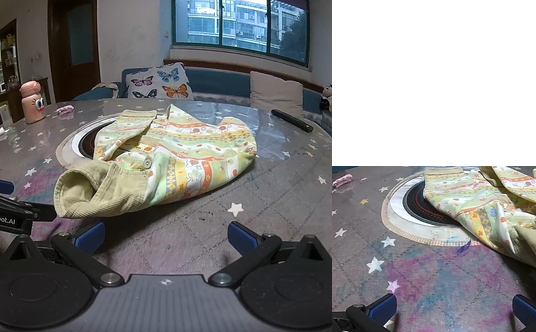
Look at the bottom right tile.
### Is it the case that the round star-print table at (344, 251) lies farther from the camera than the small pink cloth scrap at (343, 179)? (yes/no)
No.

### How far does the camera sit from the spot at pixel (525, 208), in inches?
Close to 10.8 in.

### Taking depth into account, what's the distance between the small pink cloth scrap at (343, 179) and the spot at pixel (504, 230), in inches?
I'd say 19.1 in.

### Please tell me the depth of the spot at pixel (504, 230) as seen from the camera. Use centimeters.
I'd estimate 20.3 cm.

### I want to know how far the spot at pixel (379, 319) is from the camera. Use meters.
Maybe 0.113 m.

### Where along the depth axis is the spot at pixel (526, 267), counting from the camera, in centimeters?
That's 19.5 cm.

